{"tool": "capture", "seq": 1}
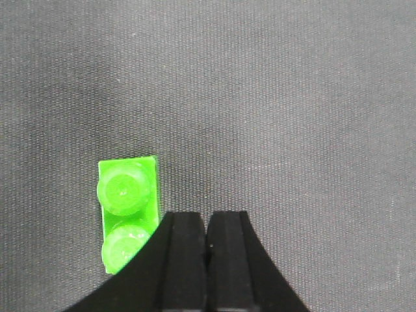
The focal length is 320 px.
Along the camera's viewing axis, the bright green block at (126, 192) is 16.5 cm out.
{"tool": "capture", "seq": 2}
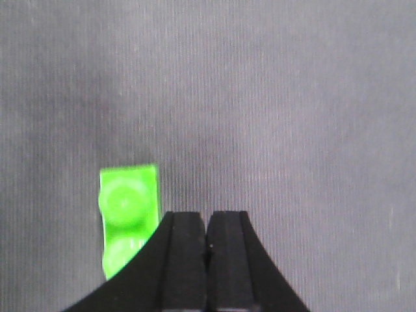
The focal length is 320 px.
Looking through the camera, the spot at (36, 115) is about 21.8 cm away.
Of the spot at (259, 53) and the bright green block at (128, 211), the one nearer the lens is the bright green block at (128, 211).
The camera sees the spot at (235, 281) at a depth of 7.2 cm.
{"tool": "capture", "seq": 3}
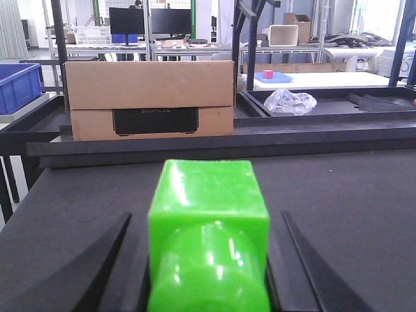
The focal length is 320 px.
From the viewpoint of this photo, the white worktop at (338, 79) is 221.7 cm away.
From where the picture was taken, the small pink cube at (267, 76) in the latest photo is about 219.0 cm away.
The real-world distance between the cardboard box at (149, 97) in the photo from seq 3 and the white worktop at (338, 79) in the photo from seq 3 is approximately 176.3 cm.
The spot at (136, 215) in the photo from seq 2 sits 16.8 cm from the camera.
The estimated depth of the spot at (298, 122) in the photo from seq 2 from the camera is 23.2 cm.
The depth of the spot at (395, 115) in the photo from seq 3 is 121.7 cm.
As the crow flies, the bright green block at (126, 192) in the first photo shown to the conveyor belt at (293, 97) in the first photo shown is 13.5 cm.
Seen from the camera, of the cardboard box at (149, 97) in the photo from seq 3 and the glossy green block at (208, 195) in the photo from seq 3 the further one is the cardboard box.
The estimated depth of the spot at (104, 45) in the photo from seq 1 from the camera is 22.0 cm.
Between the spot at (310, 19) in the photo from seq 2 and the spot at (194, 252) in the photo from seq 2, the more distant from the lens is the spot at (310, 19) in the photo from seq 2.
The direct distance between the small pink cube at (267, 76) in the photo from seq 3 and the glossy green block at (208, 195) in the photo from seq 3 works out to 219.6 cm.
